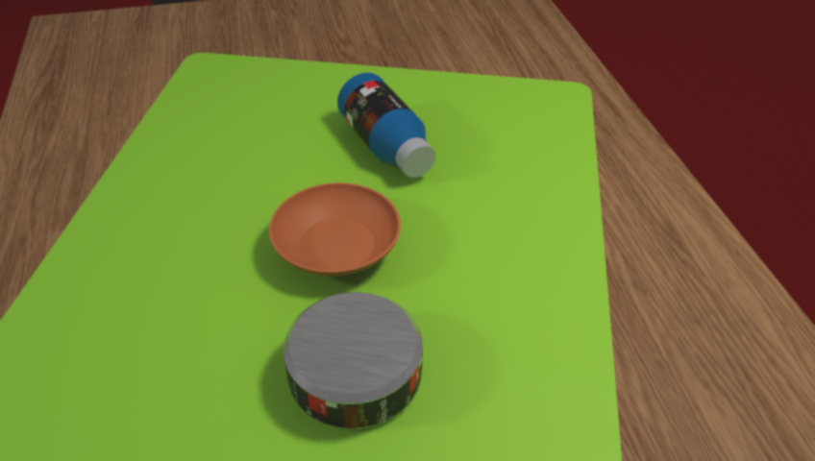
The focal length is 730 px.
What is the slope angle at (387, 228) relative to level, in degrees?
About 44 deg.
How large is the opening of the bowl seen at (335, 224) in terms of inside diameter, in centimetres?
About 9 cm.
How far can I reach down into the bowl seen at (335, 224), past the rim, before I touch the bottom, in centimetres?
About 2 cm.
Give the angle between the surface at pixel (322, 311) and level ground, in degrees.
About 0 deg.
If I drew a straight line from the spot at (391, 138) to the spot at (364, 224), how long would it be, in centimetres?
About 8 cm.
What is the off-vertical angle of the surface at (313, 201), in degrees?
About 42 deg.
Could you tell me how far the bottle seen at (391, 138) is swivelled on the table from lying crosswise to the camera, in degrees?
About 62 deg.
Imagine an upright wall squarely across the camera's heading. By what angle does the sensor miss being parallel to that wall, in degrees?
About 43 deg.
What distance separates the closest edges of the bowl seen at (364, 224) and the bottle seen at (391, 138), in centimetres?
About 4 cm.
